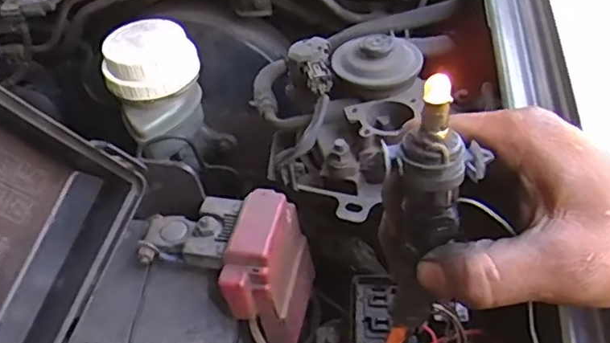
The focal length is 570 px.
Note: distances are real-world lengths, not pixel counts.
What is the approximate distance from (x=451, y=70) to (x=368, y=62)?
0.12m

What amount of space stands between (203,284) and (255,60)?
0.29 m

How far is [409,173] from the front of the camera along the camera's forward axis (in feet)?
0.73

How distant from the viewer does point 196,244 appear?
1.178ft

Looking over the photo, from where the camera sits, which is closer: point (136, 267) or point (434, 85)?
point (434, 85)

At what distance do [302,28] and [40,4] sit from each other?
255mm

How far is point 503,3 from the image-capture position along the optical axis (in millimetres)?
439

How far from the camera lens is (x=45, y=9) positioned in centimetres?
51.5

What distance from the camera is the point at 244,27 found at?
59.7cm

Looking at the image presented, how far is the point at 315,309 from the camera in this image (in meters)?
0.48

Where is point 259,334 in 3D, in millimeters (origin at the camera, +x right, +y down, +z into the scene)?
(-30, 109, 378)

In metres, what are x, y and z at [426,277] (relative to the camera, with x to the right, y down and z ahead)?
(0.051, 0.044, 0.239)

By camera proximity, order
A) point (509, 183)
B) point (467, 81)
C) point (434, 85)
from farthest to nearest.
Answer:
point (467, 81) > point (509, 183) > point (434, 85)

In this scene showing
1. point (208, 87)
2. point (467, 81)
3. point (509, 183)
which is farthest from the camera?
point (208, 87)

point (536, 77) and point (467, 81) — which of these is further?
point (467, 81)

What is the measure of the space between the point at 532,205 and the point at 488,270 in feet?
0.12

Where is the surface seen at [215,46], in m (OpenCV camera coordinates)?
(-0.091, -0.127, 0.583)

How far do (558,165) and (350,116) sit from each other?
18.8cm

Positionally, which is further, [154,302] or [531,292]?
[154,302]

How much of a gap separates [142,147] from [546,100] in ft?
1.06

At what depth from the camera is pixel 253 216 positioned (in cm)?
36.1

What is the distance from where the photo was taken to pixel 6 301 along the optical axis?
244 millimetres

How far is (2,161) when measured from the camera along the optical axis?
23.9cm
